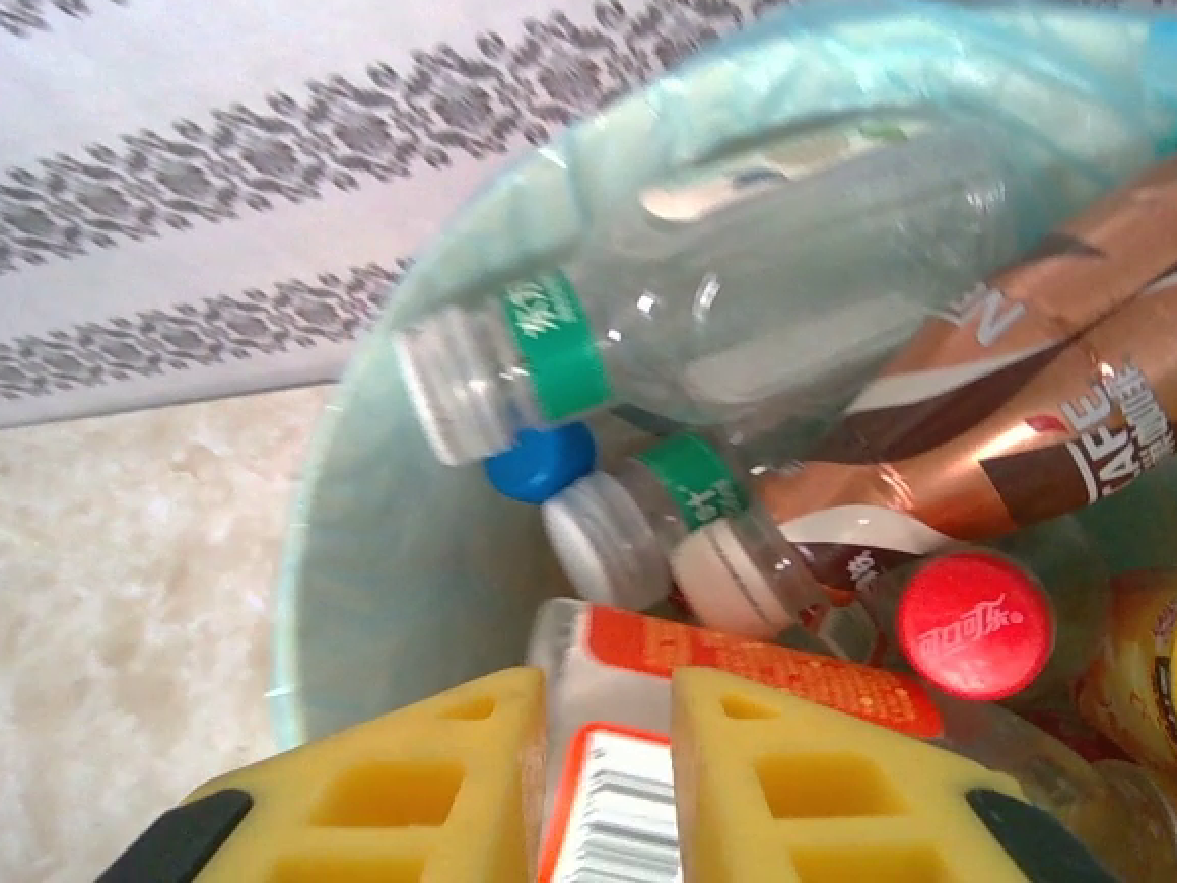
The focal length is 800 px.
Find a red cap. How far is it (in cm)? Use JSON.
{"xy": [975, 620], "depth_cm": 16.3}
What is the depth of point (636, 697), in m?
0.154
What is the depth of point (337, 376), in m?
0.642
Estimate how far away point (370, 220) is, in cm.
48.7
